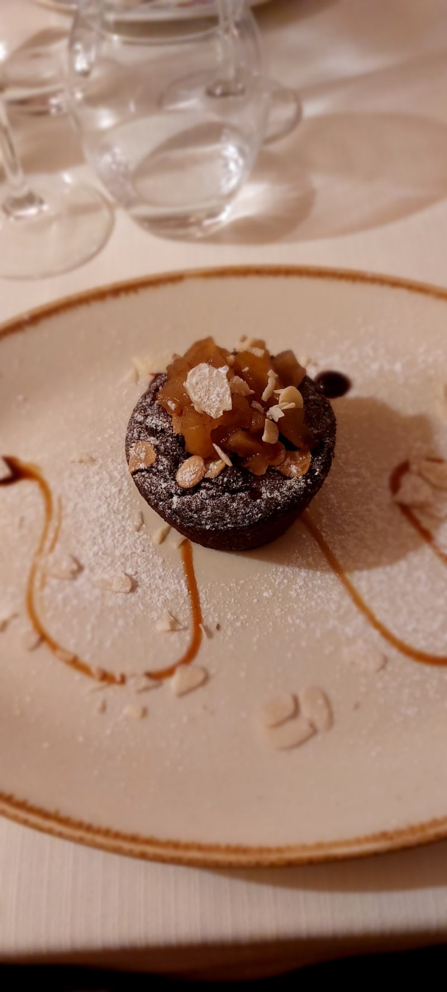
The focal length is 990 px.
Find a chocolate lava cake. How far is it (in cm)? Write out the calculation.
Location: (231, 444)
Edges: (163, 519), (300, 366)
Apparent size = √((300 − 163)² + (519 − 366)²) = 205 px
Actual size ≈ 6.7 cm
Depth = focal length × actual size ÷ apparent size = 990 × 6.7 ÷ 205 = 32.4 cm
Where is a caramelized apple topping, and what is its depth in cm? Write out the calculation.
Location: (237, 405)
Edges: (167, 371), (310, 440)
Apparent size = √((310 − 167)² + (440 − 371)²) = 159 px
Actual size ≈ 5.1 cm
Depth = focal length × actual size ÷ apparent size = 990 × 5.1 ÷ 159 = 31.8 cm
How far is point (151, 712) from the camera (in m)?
0.313
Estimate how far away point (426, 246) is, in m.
0.431
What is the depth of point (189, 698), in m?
0.316
